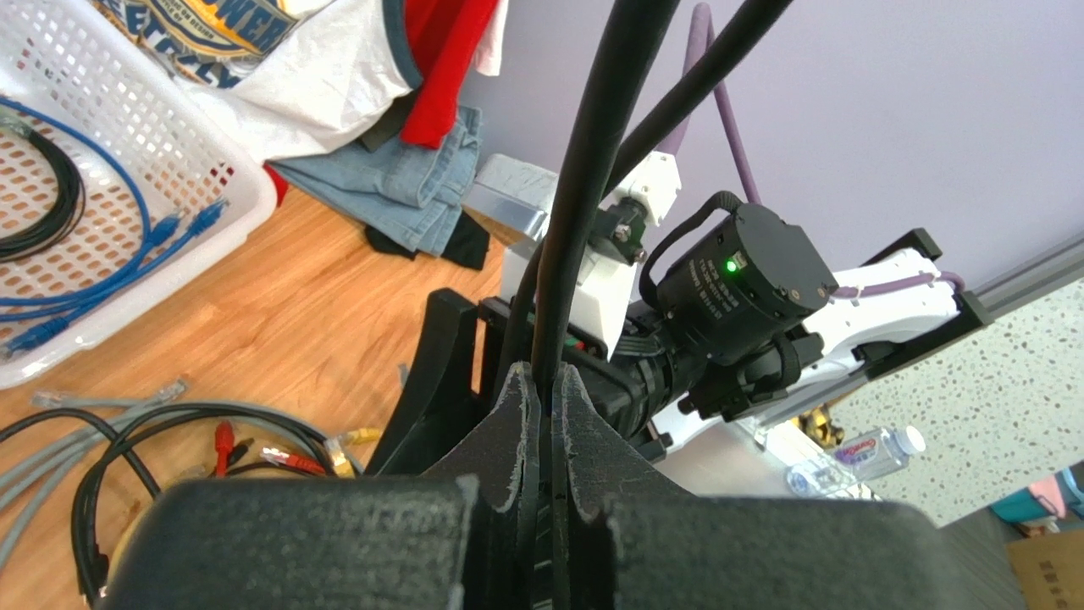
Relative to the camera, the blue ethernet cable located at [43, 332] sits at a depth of 40.5 centimeters.
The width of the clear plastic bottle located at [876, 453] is 5.9 centimeters.
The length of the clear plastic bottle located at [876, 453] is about 19.0 centimeters.
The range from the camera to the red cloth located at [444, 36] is 55.0 centimeters.
